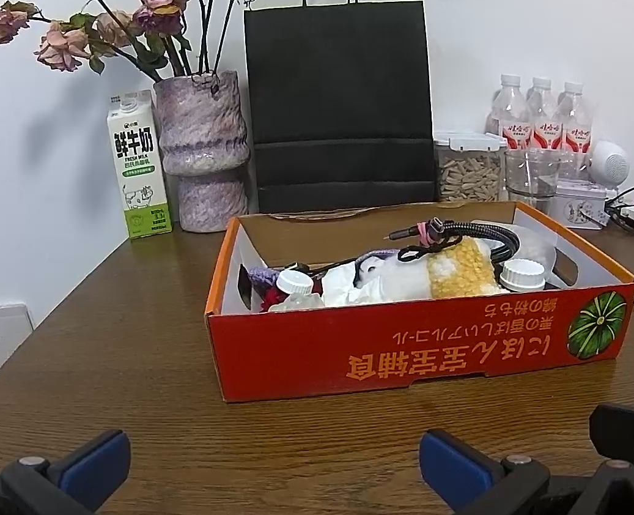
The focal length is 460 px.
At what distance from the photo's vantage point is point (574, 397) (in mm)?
282

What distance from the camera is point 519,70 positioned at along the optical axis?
0.679 metres

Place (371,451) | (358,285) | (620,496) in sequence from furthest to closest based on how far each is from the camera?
(358,285), (371,451), (620,496)

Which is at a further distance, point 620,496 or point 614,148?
point 614,148

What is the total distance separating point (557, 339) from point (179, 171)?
1.755ft

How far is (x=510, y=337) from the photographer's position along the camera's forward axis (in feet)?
0.973

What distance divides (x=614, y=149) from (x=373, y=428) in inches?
27.15

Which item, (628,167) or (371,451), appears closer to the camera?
(371,451)

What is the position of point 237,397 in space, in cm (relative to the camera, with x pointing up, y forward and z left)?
(-9.7, 30.2, 5.5)

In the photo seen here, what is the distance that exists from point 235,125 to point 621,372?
568mm

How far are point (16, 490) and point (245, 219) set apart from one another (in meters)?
0.426

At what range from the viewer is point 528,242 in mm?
410

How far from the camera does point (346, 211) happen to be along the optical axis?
1.611 ft

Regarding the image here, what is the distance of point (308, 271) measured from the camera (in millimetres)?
395

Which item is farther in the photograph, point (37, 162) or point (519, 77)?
point (37, 162)

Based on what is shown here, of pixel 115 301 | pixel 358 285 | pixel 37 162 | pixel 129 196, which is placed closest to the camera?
pixel 358 285

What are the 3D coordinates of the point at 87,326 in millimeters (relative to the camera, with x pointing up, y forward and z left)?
(-66, 425, 236)

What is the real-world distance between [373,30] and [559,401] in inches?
20.17

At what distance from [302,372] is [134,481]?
0.130m

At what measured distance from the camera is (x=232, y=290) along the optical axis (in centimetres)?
34.3

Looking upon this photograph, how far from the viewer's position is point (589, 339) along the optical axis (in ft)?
1.003

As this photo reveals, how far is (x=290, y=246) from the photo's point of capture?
50.0 centimetres

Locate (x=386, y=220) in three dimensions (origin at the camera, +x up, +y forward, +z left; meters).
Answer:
(0.041, 0.496, -0.076)
